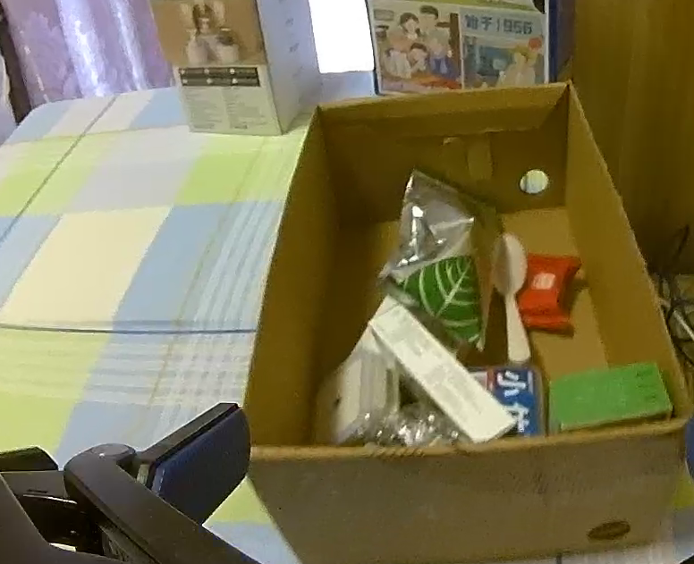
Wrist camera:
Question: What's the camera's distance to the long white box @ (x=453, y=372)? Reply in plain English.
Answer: Roughly 38.7 centimetres.

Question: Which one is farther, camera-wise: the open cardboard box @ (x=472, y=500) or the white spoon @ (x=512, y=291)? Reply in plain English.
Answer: Looks like the white spoon.

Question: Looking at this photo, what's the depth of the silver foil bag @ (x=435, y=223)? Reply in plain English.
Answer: About 50.1 centimetres from the camera.

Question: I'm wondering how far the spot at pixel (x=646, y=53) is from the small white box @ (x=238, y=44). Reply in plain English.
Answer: I get 52.6 centimetres.

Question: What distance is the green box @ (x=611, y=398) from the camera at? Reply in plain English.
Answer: About 29.6 centimetres from the camera.

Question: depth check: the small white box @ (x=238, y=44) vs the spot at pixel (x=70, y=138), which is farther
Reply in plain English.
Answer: The spot at pixel (x=70, y=138) is further away.

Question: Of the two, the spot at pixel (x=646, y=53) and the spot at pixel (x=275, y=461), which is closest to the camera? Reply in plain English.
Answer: Should be the spot at pixel (x=275, y=461).

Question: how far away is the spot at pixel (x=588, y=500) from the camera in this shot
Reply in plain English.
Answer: The depth is 30.6 centimetres.

